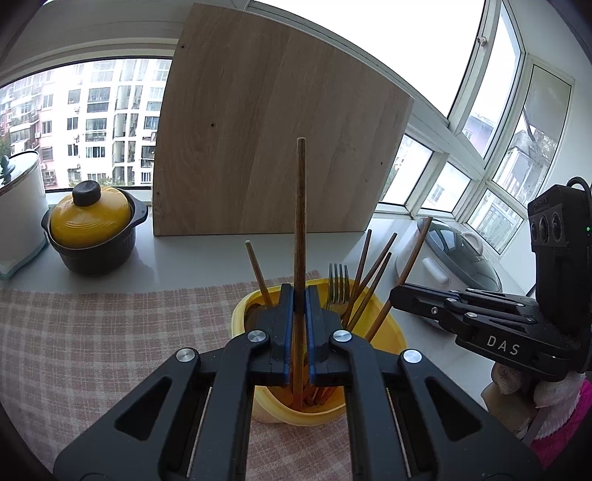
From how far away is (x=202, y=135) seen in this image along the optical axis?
318 millimetres

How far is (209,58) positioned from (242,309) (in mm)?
346

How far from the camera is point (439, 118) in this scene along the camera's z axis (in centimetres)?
66.9

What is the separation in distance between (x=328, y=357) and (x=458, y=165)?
1.250 meters

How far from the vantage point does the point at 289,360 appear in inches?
2.84

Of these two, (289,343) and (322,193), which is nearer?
(289,343)

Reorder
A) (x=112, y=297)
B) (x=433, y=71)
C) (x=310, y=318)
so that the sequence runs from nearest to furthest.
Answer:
1. (x=310, y=318)
2. (x=112, y=297)
3. (x=433, y=71)

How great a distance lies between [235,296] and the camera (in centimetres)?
33.0

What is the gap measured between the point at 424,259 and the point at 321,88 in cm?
37.6

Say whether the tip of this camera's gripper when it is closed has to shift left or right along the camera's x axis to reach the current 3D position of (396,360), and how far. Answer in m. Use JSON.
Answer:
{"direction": "right", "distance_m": 0.037}

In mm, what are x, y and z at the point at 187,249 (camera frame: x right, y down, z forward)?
(-196, 28, 373)

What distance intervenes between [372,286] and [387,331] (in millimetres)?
49

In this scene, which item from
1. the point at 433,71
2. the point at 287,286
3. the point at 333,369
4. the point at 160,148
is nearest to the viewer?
the point at 333,369

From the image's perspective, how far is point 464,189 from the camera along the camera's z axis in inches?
48.39

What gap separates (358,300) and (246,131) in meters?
0.310

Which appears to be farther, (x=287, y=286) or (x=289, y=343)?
(x=287, y=286)

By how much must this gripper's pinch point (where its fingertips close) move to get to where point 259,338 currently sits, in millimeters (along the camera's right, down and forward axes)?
(-14, 4, -54)

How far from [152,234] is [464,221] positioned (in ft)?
5.765

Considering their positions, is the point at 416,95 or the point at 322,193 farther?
the point at 416,95

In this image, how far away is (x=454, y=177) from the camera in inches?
41.44

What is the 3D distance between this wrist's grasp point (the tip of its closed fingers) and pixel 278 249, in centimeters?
33.3

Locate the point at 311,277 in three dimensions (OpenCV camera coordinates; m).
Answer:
(0.027, 0.081, 0.419)

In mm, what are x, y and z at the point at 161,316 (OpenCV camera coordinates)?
(-183, 113, 254)

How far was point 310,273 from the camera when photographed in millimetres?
425

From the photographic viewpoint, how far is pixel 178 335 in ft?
0.801

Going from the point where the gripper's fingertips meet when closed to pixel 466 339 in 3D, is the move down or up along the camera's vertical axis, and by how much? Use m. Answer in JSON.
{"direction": "down", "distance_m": 0.024}

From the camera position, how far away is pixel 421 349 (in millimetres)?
350
